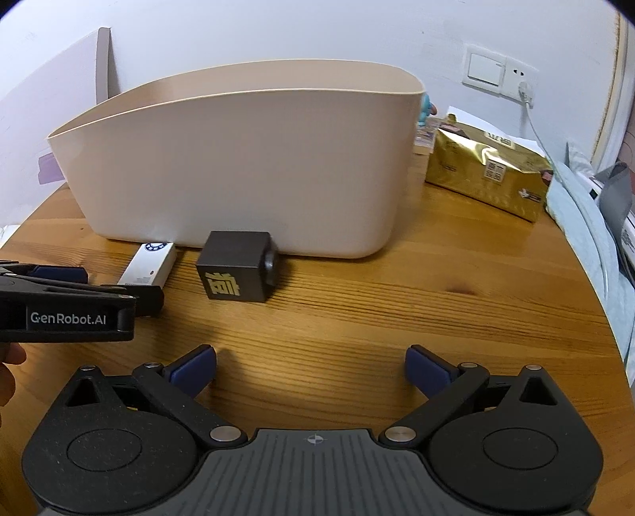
The dark cube at [238, 266] has a depth from the camera of one hundred sixty-three millimetres.
Given the surface at [91, 103] and the surface at [510, 316], the farther one from the lens is the surface at [91, 103].
The surface at [326, 196] has a depth from the camera of one hundred sixty millimetres.
Along the camera's viewing axis, the surface at [281, 49] is four hundred forty-nine millimetres out.
The picture puts the surface at [344, 412] at a depth of one hundred thirty-eight millimetres.
